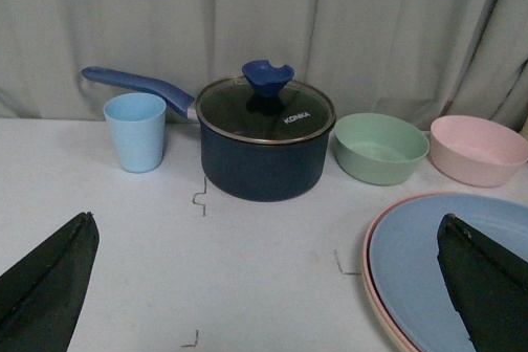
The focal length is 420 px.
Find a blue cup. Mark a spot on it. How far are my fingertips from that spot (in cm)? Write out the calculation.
Where the fingertips would meet: pixel (257, 216), depth ≈ 10.2 cm
Blue cup: pixel (148, 130), depth ≈ 51.1 cm
Ahead = object depth - fingertip depth = 51.1 - 10.2 = 40.9 cm
Right of the fingertips ≈ -9.7 cm
Down from the fingertips ≈ -1.9 cm
Distance = √(ahead² + right² + down²) = √(40.9² + (-9.7)² + (-1.9)²) = 42.1 cm
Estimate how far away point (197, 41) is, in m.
0.56
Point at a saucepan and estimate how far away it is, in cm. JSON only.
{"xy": [268, 148], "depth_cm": 45.1}
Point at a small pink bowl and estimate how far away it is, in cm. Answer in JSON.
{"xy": [478, 140], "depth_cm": 60.0}
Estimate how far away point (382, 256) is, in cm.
40.5
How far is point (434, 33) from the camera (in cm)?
55.5
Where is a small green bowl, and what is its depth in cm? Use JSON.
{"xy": [380, 149], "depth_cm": 59.3}
